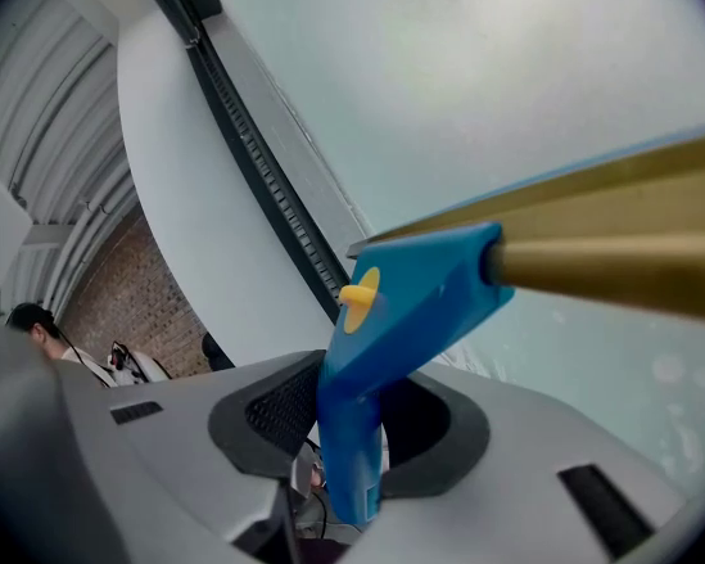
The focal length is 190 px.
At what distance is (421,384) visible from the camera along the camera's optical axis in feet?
0.23

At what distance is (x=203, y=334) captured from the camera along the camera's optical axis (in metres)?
1.37

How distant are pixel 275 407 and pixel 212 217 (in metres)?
0.40

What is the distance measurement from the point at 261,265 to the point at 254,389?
1.100 feet

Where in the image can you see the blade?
(640, 238)

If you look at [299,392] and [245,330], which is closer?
[299,392]

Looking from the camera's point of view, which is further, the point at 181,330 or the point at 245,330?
the point at 181,330

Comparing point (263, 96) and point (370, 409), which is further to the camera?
point (263, 96)

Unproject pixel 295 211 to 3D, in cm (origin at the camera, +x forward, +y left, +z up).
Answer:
(29.4, 9.2, 11.3)

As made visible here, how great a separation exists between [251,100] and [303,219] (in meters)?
0.23

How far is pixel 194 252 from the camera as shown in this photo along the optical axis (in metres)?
0.34

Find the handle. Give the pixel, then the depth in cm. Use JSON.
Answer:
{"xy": [355, 428], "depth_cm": 9.0}

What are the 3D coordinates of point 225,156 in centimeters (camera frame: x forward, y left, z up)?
(29.7, 25.3, 24.2)

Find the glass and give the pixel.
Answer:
[486, 68]

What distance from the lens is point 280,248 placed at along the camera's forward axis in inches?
14.01

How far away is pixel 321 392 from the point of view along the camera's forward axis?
0.09 m

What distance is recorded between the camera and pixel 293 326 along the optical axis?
0.40 m

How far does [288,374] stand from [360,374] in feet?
0.10

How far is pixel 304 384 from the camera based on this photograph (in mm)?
89

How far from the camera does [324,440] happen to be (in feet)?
0.32
